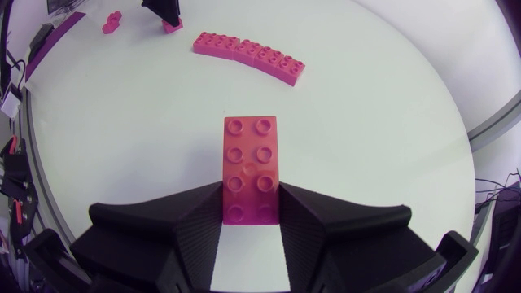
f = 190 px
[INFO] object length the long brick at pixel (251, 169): 6.6 cm
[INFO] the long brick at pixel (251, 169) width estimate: 3.2 cm
